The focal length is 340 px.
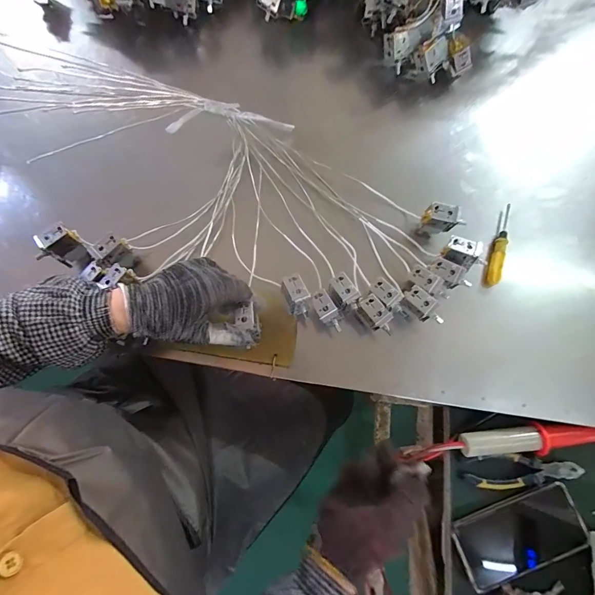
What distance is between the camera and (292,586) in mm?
333

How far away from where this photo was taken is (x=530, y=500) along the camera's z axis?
55.3 cm

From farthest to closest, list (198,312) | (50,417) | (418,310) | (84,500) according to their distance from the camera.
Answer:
(418,310), (198,312), (50,417), (84,500)

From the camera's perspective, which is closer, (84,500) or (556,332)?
(84,500)

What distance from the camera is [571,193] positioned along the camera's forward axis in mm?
526

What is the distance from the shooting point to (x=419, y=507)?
35.4 cm

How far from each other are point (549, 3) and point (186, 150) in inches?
27.56

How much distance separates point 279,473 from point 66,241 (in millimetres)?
434

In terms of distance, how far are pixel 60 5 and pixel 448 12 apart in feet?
2.119

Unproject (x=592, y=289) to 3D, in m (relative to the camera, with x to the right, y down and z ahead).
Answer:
(0.421, -0.012, 0.492)

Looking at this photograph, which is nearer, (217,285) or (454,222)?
(217,285)

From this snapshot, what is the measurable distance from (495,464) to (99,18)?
939 mm

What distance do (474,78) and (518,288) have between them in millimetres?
359

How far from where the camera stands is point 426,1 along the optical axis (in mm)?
546

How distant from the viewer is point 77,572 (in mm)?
195

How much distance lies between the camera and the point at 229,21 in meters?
0.625

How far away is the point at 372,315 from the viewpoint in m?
0.415

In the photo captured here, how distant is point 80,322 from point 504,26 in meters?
0.796

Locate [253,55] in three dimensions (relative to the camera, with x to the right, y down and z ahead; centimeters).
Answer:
(-8.2, -45.4, 64.6)

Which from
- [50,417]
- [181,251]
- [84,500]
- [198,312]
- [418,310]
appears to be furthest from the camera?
[181,251]

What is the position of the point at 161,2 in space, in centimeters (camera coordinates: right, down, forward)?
(-21.8, -47.1, 55.1)

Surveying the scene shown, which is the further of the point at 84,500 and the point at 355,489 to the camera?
the point at 355,489

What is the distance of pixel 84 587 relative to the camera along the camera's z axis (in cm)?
19.1
